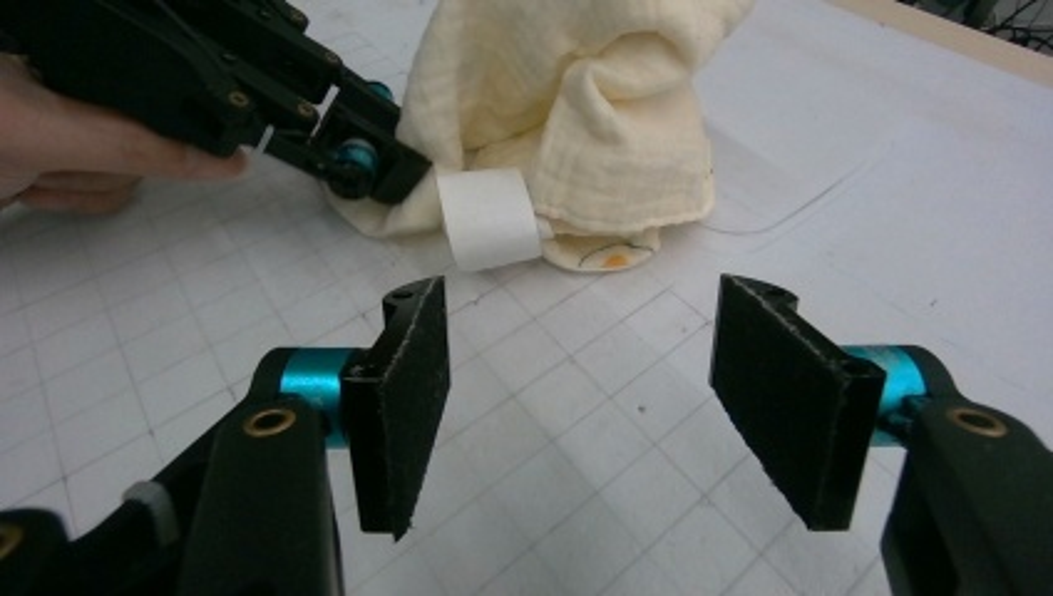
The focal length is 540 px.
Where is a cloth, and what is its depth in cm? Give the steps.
Position in the image: (550, 90)
Edges: (408, 92), (706, 142)
Apparent size = √((706 - 408)² + (142 - 92)²) = 302 px
Actual size ≈ 10.6 cm
Distance = focal length · actual size / apparent size = 540 · 10.6 / 302 = 19.0 cm
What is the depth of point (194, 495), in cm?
6.5
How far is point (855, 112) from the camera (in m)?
0.272
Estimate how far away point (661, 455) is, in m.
0.159
